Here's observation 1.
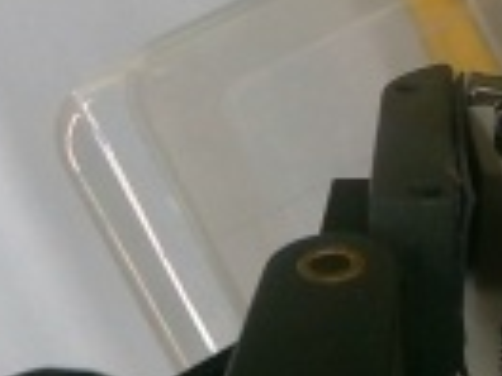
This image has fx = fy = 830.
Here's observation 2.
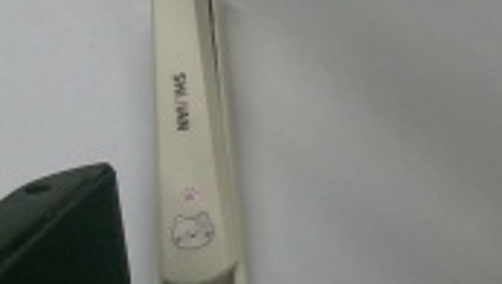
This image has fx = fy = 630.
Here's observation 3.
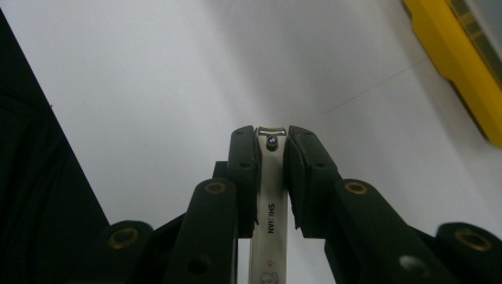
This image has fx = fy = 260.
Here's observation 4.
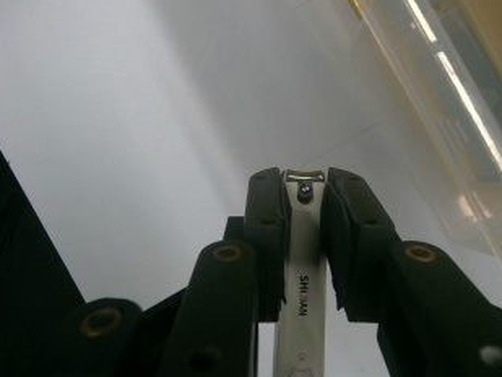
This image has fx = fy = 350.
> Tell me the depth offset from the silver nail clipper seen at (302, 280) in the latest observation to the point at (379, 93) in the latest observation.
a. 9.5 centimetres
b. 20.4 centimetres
b
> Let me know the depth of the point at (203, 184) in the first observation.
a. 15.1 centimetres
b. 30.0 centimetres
b
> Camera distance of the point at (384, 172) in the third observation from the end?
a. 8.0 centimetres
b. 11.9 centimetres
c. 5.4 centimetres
b
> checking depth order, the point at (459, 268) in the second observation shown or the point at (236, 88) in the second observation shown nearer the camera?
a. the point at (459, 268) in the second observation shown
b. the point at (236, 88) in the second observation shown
a
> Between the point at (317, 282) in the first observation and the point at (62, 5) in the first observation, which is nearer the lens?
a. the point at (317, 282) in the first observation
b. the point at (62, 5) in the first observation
a
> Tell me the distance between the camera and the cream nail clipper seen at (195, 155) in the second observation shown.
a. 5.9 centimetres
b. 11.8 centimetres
b
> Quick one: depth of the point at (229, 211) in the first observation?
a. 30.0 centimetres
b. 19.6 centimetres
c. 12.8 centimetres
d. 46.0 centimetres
a
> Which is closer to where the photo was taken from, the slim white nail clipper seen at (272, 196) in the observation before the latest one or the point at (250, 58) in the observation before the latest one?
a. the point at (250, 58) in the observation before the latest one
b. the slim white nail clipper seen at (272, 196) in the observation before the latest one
b
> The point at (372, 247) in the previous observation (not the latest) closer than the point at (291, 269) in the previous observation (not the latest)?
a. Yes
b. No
a
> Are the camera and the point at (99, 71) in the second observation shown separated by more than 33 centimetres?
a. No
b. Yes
a
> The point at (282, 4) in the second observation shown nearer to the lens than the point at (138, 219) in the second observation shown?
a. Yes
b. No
b
